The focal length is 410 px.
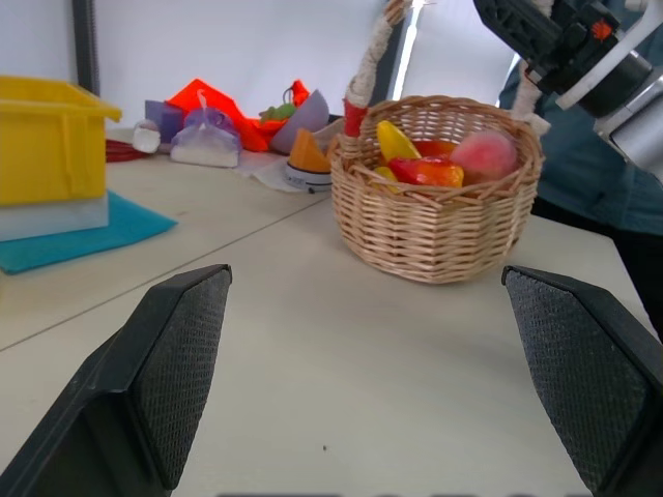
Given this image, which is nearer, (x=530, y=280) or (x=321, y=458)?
(x=530, y=280)

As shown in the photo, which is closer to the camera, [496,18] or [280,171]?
[496,18]

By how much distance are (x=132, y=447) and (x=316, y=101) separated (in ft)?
2.348

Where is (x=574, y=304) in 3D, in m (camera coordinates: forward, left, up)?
(0.076, -0.045, -0.010)

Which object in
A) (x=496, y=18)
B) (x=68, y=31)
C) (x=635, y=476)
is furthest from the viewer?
(x=68, y=31)

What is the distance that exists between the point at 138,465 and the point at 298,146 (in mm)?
544

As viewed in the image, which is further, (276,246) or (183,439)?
(276,246)

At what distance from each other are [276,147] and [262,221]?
1.000 feet

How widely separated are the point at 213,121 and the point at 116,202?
0.795 ft

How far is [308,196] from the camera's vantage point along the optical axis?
0.563 m

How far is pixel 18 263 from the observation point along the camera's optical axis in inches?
11.86

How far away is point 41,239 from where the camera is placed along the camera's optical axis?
0.337 metres

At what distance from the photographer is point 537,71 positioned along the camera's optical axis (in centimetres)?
29.1

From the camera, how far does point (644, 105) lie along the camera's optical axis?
0.857 ft

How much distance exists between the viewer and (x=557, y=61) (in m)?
0.272

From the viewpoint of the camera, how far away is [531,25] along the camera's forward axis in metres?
0.258

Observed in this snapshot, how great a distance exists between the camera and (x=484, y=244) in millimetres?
362

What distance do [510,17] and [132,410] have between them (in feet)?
0.991

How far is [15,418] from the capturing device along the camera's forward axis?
7.51 inches

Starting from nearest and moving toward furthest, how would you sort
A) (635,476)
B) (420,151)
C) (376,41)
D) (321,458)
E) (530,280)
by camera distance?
(635,476)
(530,280)
(321,458)
(376,41)
(420,151)

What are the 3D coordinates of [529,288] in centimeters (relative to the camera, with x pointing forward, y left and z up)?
(9.2, -4.5, -0.9)

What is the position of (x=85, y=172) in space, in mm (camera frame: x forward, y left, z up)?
(343, 210, 67)

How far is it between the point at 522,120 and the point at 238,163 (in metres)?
0.416
